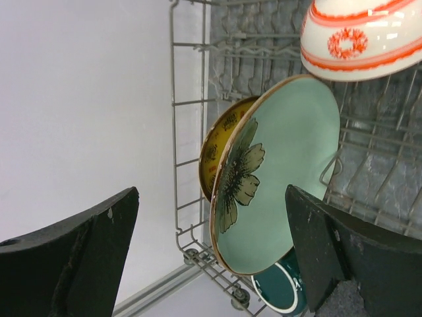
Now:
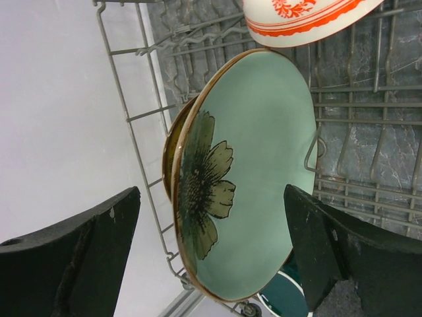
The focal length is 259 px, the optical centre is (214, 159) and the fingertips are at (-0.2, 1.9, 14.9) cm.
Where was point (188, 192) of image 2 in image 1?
[225, 177]
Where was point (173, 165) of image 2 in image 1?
[222, 154]
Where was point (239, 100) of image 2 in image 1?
[281, 113]
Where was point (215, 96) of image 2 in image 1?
[265, 107]
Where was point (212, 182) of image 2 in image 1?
[243, 174]
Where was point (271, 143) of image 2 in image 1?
[297, 154]
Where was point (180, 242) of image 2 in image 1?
[213, 214]
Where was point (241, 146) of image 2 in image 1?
[272, 151]
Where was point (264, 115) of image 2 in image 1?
[297, 129]
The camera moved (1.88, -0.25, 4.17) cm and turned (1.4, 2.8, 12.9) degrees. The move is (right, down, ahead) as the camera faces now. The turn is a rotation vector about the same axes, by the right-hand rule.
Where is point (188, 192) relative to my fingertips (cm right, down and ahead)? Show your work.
Same point in image 1: (225, 177)
Lens distortion: small
Without the rotation = (225, 177) rotated by (-1.4, -2.8, -12.9) degrees = (217, 182)
Disparity in x = 217 − 188 = 29 px
Pixels from centre = 217 − 214 = 3 px
Depth = (focal length × move right − pixels from centre × move ahead) ÷ disparity = (259 × 1.88 − 3 × 4.17) ÷ 29 = (486.92 − 12.51) ÷ 29 = 474.41 ÷ 29 = 16.4 cm
Right of the camera = (x − centre x) × depth ÷ focal length = (188 − 214) × 16.4 ÷ 259 = -1.6 cm
Down from the camera = (y − centre y) × depth ÷ focal length = (192 − 159) × 16.4 ÷ 259 = 2.1 cm
Offset = (right, down, depth) − fingertips = (-1.6, 2.1, 16.4) − (-0.2, 1.9, 14.9) = (-1.4, 0.2, 1.5) cm
Would closing now pinch that exact spot? maybe
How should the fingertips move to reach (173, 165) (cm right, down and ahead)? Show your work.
Same point in image 1: (222, 154)
Lens distortion: small
Without the rotation = (222, 154) rotated by (-1.4, -2.8, -12.9) degrees = (209, 160)
Disparity in x = 209 − 173 = 36 px
Pixels from centre = 209 − 214 = -5 px
Depth = (focal length × move right − pixels from centre × move ahead) ÷ disparity = (259 × 1.88 − (-5) × 4.17) ÷ 36 = (486.92 − (-20.85)) ÷ 36 = 507.77 ÷ 36 = 14.1 cm
Right of the camera = (x − centre x) × depth ÷ focal length = (173 − 214) × 14.1 ÷ 259 = -2.2 cm
Down from the camera = (y − centre y) × depth ÷ focal length = (165 − 159) × 14.1 ÷ 259 = 0.3 cm
Offset = (right, down, depth) − fingertips = (-2.2, 0.3, 14.1) − (-0.2, 1.9, 14.9) = (-2.0, -1.6, -0.8) cm
Would closing now pinch that exact spot? maybe
